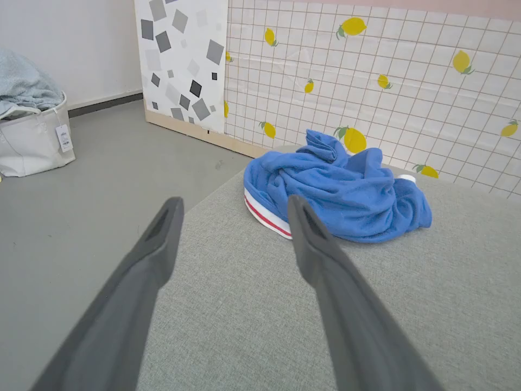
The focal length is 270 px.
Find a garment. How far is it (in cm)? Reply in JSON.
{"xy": [340, 192], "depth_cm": 27.9}
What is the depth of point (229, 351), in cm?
20.7
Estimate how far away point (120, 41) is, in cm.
160.0
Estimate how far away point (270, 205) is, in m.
0.32
